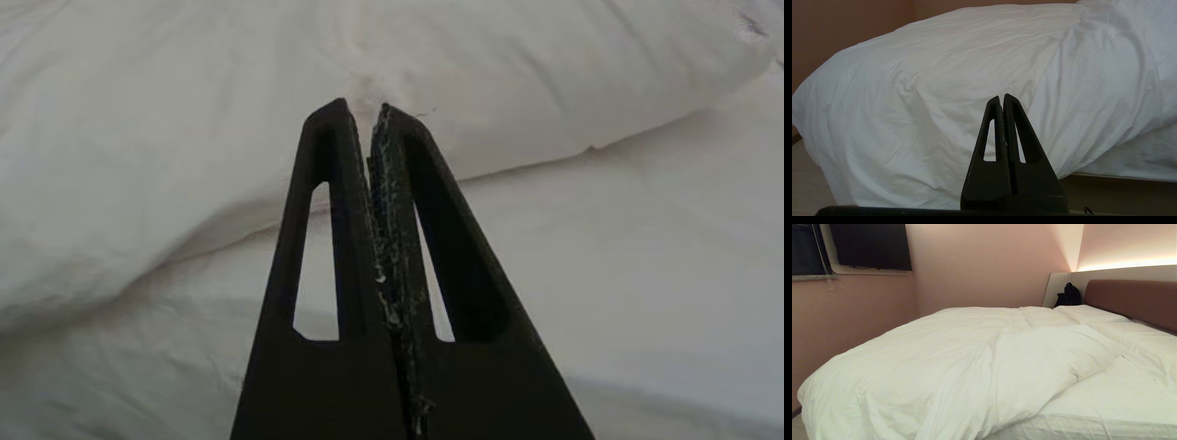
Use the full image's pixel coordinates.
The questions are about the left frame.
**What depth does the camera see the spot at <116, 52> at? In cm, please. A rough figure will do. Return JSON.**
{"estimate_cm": 55}

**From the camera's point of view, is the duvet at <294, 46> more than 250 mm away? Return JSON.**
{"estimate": true}

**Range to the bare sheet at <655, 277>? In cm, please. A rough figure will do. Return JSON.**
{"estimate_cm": 56}

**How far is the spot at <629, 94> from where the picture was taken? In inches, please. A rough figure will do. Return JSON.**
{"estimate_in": 24}

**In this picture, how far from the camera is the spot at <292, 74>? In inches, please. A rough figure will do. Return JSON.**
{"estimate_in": 21}

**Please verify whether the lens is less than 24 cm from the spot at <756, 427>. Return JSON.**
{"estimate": false}

